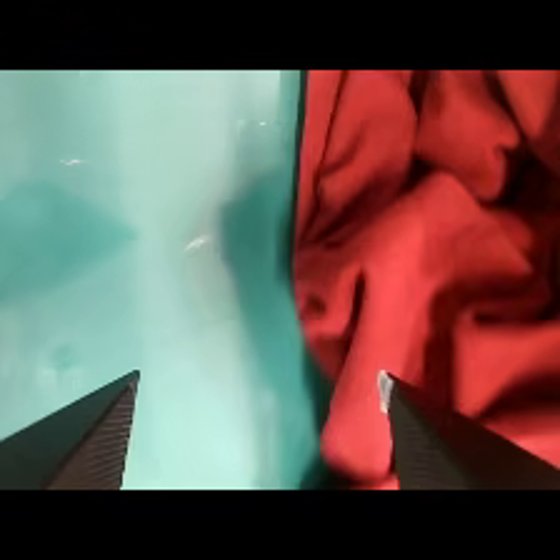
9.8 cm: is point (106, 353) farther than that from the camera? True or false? True.
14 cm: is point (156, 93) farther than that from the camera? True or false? True.
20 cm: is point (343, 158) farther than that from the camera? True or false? True.
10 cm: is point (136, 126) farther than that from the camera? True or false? True.
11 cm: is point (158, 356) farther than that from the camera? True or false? True.
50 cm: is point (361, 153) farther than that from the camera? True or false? False.
